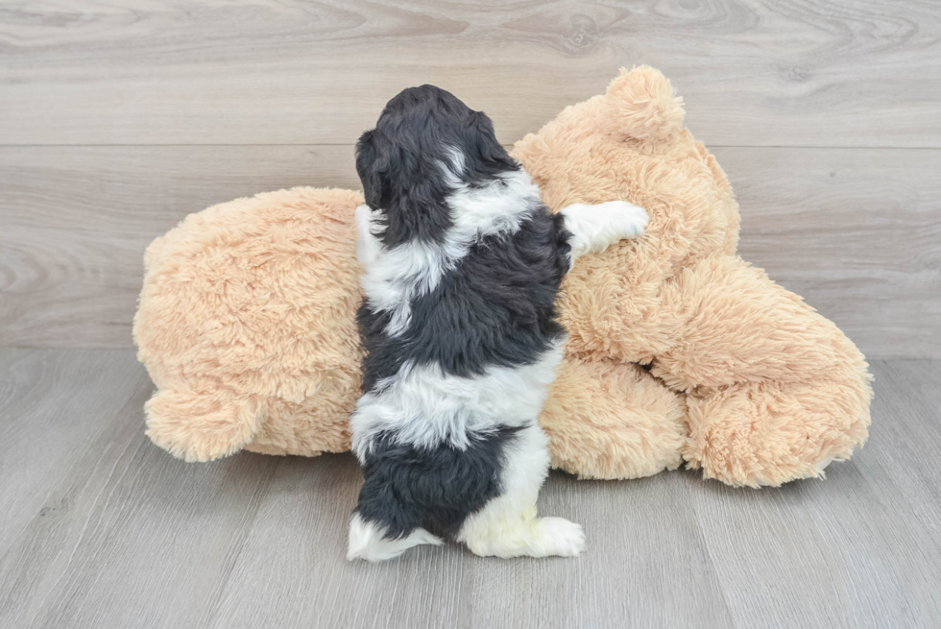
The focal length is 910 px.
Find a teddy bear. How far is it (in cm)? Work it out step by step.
Pixel: (617, 314)
Edges: (139, 314), (859, 354)
Span in pixels = √((859 - 139)² + (354 - 314)²) = 721 px
Physical span ≈ 58.0 cm
Depth = focal length · physical span / span in pixels = 910 · 58.0 / 721 = 73.2 cm
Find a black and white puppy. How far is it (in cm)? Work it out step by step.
Pixel: (458, 331)
Edges: (458, 101), (458, 539)
Span in pixels = 539 - 101 = 438 px
Physical span ≈ 32.1 cm
Depth = focal length · physical span / span in pixels = 910 · 32.1 / 438 = 66.7 cm
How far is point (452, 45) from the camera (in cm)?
81.9
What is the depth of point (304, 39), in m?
0.83
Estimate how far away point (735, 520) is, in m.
0.73
